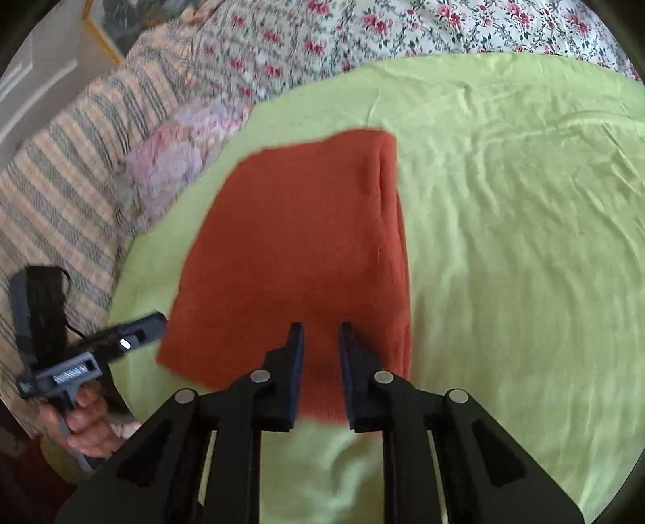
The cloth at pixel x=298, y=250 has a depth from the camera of 0.17 m.
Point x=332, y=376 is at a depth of 0.12 m.
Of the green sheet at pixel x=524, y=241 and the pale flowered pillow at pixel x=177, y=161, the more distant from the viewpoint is the pale flowered pillow.
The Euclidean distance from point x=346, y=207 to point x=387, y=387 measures 0.13 m.
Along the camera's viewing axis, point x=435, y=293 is 0.16 m out.
